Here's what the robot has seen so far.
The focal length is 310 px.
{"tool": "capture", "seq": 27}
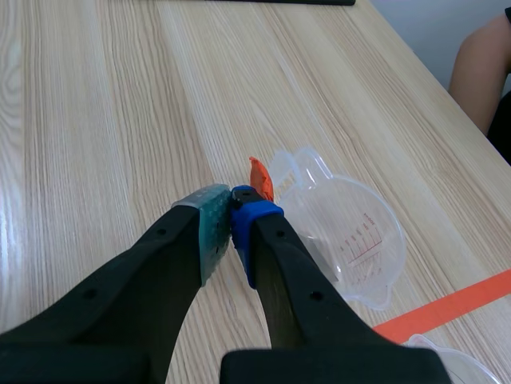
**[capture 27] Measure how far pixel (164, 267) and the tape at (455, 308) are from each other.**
About 31.6 centimeters

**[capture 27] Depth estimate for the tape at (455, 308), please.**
About 29.7 centimeters

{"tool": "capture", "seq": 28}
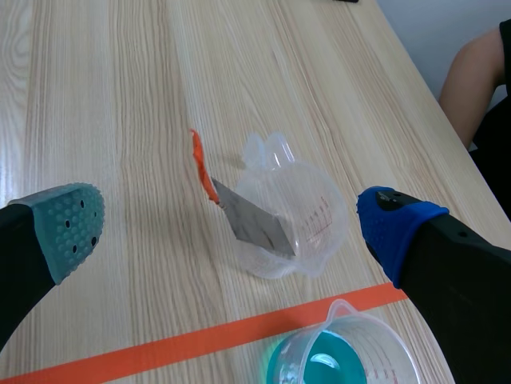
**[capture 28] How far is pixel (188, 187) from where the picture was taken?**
About 32.9 centimeters

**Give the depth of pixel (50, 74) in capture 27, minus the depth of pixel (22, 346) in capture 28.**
11.2 centimeters

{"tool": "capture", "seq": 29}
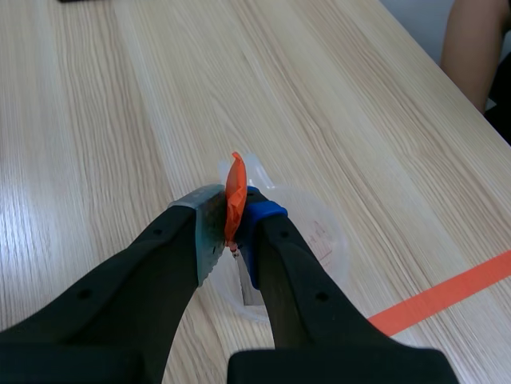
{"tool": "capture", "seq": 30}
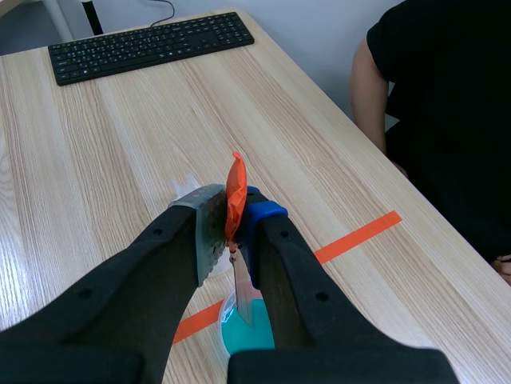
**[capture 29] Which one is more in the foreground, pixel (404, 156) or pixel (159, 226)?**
Pixel (159, 226)

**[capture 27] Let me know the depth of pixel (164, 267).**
About 8.2 centimeters

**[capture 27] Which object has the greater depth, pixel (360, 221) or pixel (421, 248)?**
Pixel (421, 248)

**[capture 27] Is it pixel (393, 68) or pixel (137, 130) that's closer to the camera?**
Pixel (137, 130)

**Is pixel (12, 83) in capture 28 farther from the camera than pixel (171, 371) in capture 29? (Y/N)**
Y

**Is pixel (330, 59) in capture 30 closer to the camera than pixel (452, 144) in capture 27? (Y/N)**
N

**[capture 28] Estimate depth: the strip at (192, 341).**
About 26.5 centimeters

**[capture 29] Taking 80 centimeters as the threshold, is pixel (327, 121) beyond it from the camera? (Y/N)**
N

